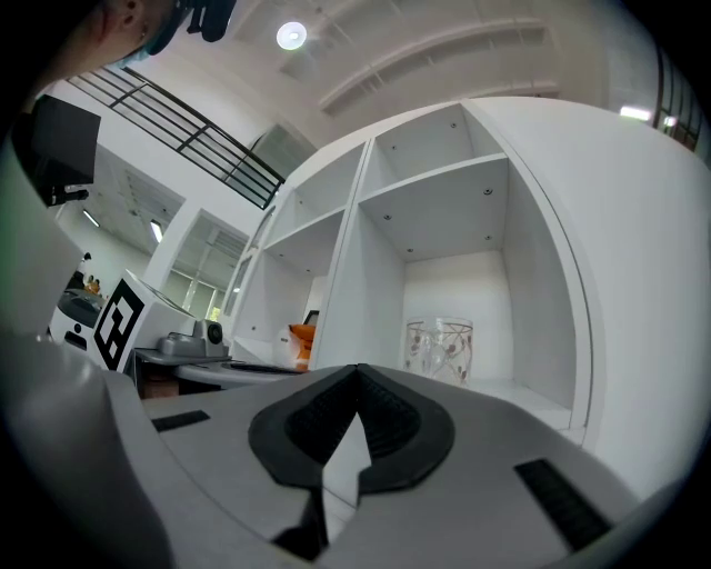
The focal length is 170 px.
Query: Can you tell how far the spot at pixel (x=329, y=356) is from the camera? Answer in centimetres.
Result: approximately 21.5 centimeters
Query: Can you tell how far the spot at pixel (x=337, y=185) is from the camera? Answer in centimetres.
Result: approximately 61.3 centimeters
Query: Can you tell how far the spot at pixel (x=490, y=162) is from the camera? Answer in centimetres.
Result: approximately 16.9 centimeters
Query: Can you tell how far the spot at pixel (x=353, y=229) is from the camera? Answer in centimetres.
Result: approximately 28.6 centimeters
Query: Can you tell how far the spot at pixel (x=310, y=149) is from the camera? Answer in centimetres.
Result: approximately 316.7 centimeters
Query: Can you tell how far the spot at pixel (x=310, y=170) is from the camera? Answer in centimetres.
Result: approximately 173.1 centimeters
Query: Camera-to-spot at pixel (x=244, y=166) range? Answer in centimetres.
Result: approximately 207.5 centimeters
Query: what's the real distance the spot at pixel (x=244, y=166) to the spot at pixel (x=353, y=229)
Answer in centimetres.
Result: approximately 310.4 centimeters
